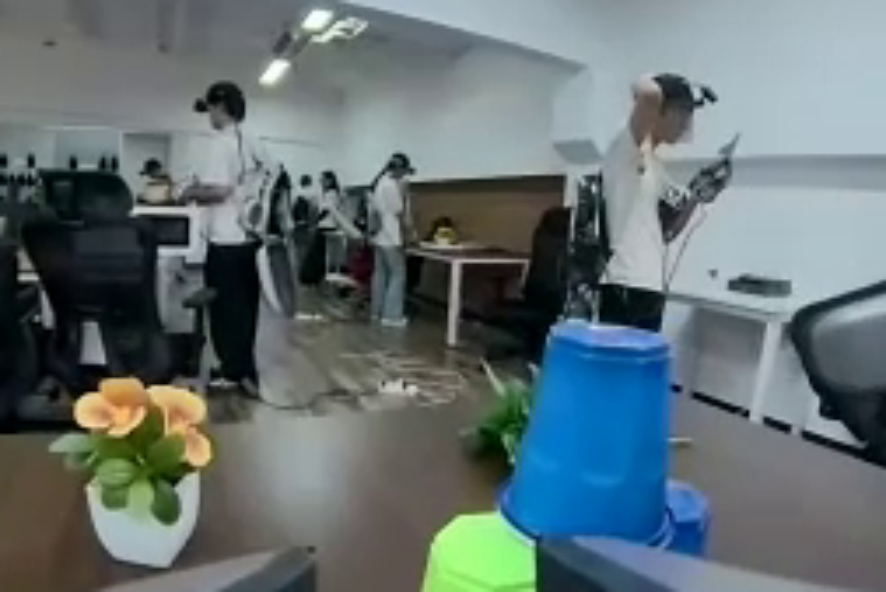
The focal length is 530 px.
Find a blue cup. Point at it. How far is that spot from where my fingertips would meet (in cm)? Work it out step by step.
Where the fingertips would meet: at (455, 522), depth ≈ 11.0 cm
Blue cup: at (593, 457), depth ≈ 17.7 cm
Ahead = object depth - fingertip depth = 17.7 - 11.0 = 6.7 cm
Right of the fingertips ≈ 5.4 cm
Down from the fingertips ≈ 1.0 cm
Straight-line distance = sqrt(ahead^2 + right^2 + down^2) = sqrt(6.7^2 + 5.4^2 + 1.0^2) = 8.7 cm
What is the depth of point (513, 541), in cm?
18.4
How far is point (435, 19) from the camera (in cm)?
280.7
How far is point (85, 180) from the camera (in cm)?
148.1
